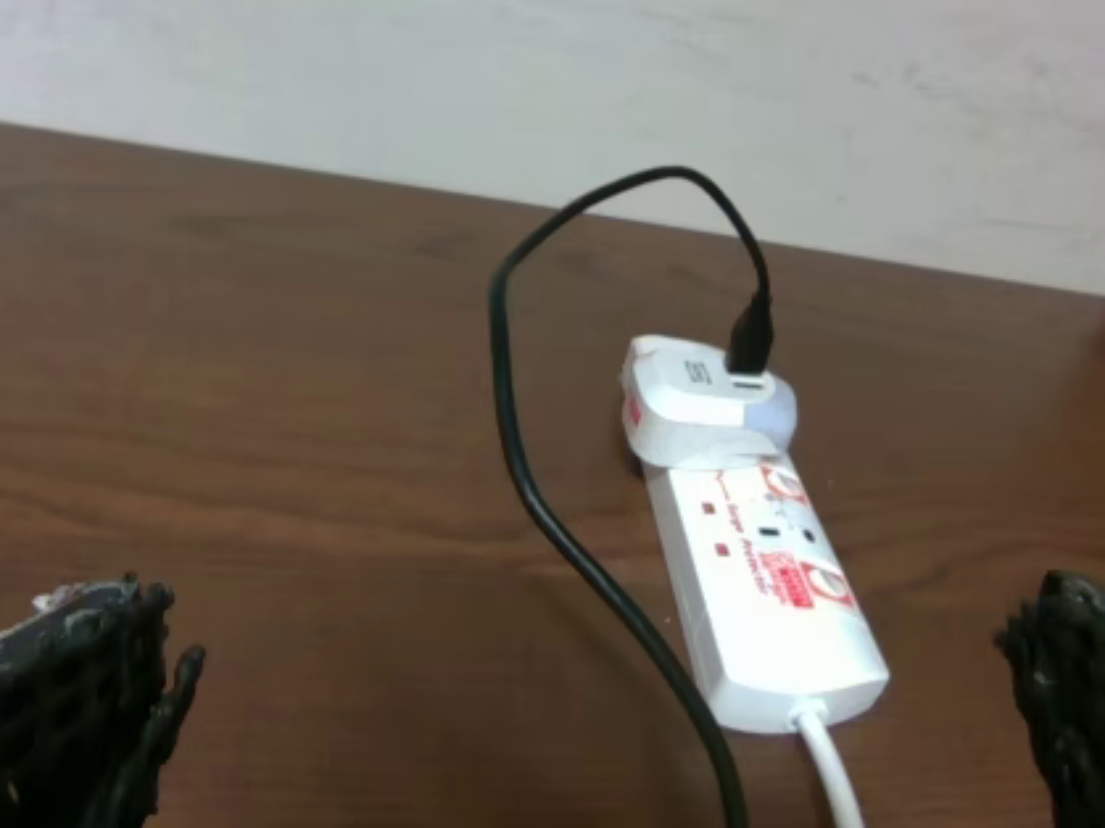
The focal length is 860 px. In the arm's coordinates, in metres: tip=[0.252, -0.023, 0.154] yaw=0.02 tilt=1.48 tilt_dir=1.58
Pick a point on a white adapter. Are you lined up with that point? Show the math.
White adapter: pixel (694, 394)
Where the gripper would land if lowered vertically: below the image
Offset right in the image: about 0.066 m
Offset up in the image: about 0.232 m
Image right, in the arm's axes = (cos(yaw), sin(yaw)) = (cos(0.02), sin(0.02)) = (1.000, 0.020)
Image up, in the arm's axes = (-sin(yaw), cos(yaw)) = (-0.020, 1.000)
Move = offset right * image right + offset up * image up = 0.066 * (1.000, 0.020) + 0.232 * (-0.020, 1.000) = (0.061, 0.233) m
New position = tip + move = (0.252, -0.023) + (0.061, 0.233) = (0.313, 0.210) m
Distance to move = sqrt(0.061^2 + 0.233^2) = 0.241 m
Lined up (within 0.02 m)? 0.241 >= 0.02, so no
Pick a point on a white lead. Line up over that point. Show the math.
White lead: pixel (826, 763)
Where the gripper would land if lowered vertically: below the image
Offset right in the image: about 0.098 m
Offset up in the image: about 0.091 m
Image right, in the arm's axes = (cos(yaw), sin(yaw)) = (cos(0.02), sin(0.02)) = (1.000, 0.020)
Image up, in the arm's axes = (-sin(yaw), cos(yaw)) = (-0.020, 1.000)
Move = offset right * image right + offset up * image up = 0.098 * (1.000, 0.020) + 0.091 * (-0.020, 1.000) = (0.096, 0.093) m
New position = tip + move = (0.252, -0.023) + (0.096, 0.093) = (0.348, 0.070) m
Distance to move = sqrt(0.096^2 + 0.093^2) = 0.134 m
Lined up before moving (within 0.02 m)? 0.134 >= 0.02, so no
